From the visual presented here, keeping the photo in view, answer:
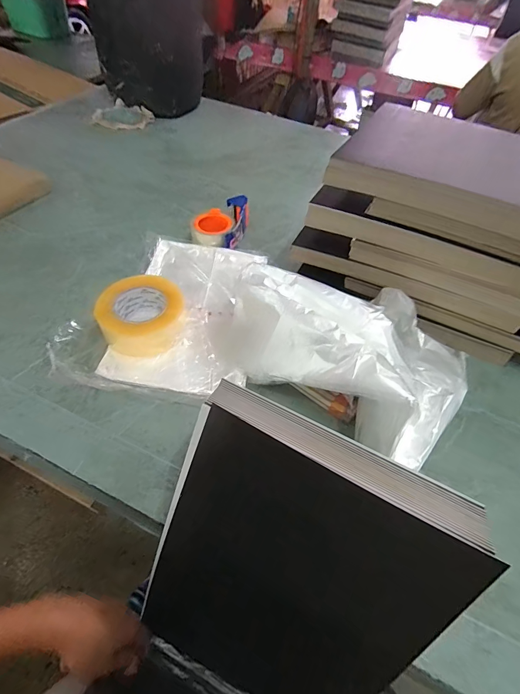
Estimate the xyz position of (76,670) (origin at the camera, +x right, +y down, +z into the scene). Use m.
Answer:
(-0.166, 0.292, 0.319)

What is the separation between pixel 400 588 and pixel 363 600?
0.057 metres

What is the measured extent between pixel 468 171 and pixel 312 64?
5.565ft

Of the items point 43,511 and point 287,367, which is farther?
point 43,511

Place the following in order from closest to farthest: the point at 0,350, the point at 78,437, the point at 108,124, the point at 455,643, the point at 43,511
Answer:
1. the point at 455,643
2. the point at 78,437
3. the point at 0,350
4. the point at 108,124
5. the point at 43,511

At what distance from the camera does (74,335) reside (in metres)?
0.559

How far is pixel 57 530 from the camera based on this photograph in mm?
1196

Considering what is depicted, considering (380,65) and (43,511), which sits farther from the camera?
(380,65)

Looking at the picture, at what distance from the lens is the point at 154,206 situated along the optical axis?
81.2 cm

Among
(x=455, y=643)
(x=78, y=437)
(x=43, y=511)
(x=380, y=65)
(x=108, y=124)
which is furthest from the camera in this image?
(x=380, y=65)

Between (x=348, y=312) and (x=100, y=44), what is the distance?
4.120 ft

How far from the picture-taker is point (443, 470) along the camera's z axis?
47.5 cm

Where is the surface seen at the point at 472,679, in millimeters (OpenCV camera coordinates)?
(209, 327, 347)

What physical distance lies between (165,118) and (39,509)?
1.403 metres

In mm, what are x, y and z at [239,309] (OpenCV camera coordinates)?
(-32, -57, 537)

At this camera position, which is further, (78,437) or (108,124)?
(108,124)

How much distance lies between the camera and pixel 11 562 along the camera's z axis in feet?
3.818

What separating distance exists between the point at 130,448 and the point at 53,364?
177 millimetres

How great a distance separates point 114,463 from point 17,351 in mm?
272

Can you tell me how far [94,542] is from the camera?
3.808 ft

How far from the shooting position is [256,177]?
994 mm

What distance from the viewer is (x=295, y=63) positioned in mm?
1852

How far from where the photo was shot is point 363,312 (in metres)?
0.472
